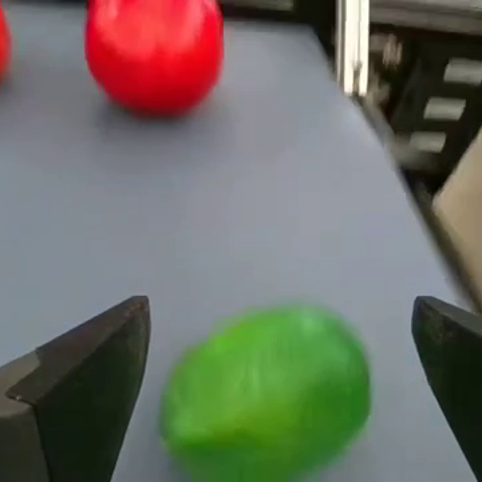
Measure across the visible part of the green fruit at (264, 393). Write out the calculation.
True span: about 6.2 cm
Edges: (164, 393), (370, 393)
Span in the image = 370 - 164 = 206 px
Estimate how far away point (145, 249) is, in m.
0.21
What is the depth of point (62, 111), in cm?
27.2
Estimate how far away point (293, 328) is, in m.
0.13
